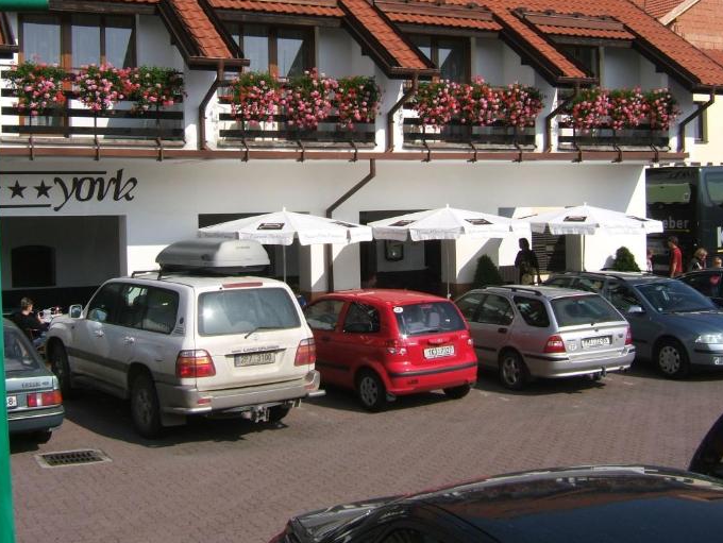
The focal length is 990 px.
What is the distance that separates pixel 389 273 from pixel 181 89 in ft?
24.2

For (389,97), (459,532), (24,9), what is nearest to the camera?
(459,532)

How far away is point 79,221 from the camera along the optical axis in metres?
21.5

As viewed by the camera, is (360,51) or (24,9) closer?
(24,9)

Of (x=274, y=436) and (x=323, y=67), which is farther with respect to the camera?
(x=323, y=67)

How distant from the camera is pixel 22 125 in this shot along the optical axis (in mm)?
16453

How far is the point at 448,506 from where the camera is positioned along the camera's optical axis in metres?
3.92

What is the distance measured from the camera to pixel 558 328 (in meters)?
14.6

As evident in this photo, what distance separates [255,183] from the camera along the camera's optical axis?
18.9 meters

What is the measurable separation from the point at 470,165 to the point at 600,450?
420 inches

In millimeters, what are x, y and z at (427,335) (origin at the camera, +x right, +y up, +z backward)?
(916, -877, -13621)

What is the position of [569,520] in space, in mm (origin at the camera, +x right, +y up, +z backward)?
(751, -898, -3582)

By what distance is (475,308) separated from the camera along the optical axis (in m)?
16.3

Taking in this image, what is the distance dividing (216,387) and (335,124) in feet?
28.8

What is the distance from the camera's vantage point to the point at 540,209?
21842 mm

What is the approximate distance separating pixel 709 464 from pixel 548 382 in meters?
10.5

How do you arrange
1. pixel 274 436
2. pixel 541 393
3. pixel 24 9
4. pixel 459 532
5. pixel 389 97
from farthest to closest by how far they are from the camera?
pixel 389 97 > pixel 541 393 > pixel 274 436 > pixel 24 9 > pixel 459 532

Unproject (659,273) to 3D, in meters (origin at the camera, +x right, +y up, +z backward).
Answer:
(7.21, -0.05, -23.86)

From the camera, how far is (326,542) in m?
4.55

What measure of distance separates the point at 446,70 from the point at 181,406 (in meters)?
12.4

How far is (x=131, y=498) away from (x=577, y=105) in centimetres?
1454

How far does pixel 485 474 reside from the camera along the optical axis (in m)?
10.1

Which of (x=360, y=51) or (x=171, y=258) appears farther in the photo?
(x=360, y=51)
